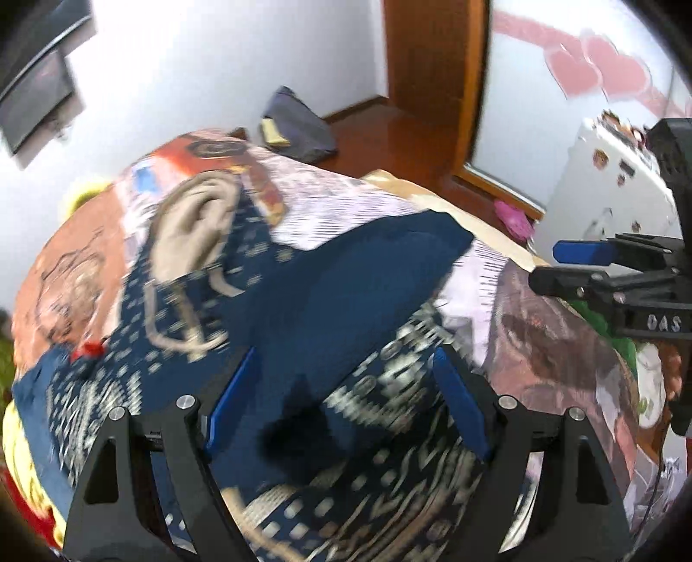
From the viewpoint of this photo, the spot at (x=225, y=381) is 0.083 m away.
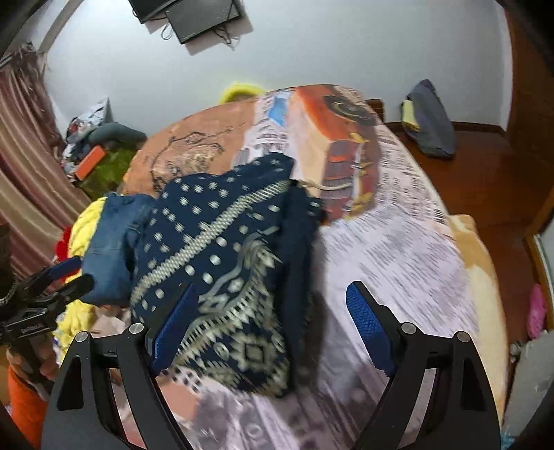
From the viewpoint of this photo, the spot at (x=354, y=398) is 0.136 m away.
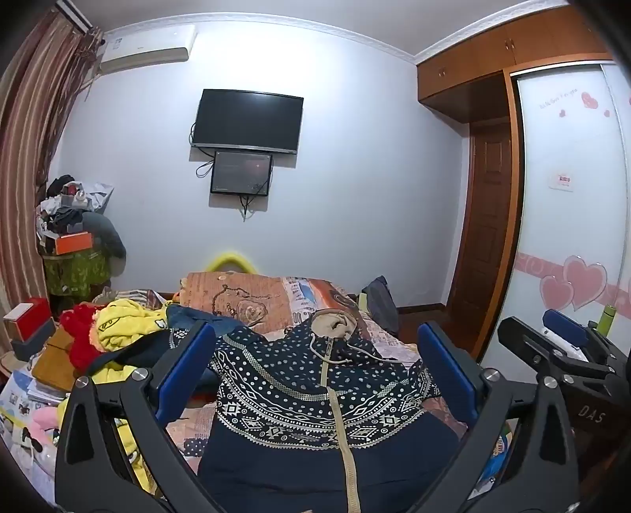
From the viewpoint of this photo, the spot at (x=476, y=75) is 1.057 m away.
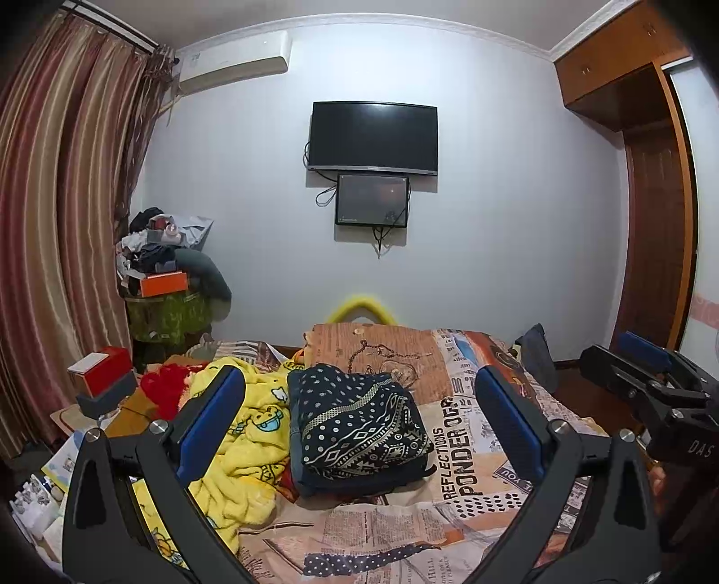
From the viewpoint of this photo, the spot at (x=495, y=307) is 1.617 m away.
